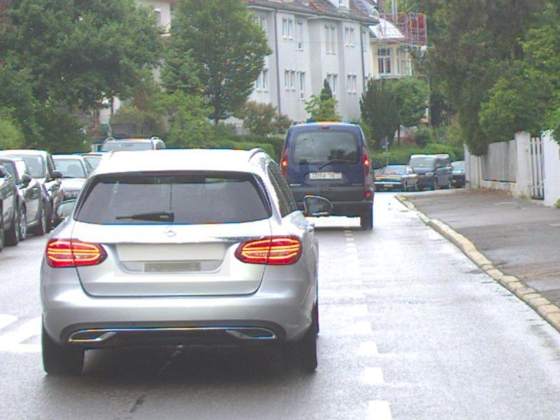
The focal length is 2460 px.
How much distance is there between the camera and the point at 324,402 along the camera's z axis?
13876 millimetres

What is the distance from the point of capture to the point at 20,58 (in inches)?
2831

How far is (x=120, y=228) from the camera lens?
14.7 metres

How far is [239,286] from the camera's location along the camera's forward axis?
48.1ft

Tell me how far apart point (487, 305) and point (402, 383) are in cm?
618

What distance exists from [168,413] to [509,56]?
46.6 metres

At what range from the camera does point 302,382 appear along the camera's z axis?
48.4 feet

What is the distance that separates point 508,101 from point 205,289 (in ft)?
150

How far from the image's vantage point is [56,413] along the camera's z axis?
13503 millimetres

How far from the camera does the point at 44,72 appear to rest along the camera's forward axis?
2830 inches

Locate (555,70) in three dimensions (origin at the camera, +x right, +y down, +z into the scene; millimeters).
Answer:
(6637, -3331, 59065)

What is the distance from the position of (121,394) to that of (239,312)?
2.80 ft

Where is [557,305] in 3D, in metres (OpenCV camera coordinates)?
(2.31, 0.79, 20.43)

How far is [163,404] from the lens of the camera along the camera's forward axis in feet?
45.7

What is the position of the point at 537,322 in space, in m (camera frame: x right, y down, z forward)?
(2.08, 0.90, 19.85)

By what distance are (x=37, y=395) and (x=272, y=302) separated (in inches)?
58.5

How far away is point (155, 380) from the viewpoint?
15.1 m

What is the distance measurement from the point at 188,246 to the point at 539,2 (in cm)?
4985
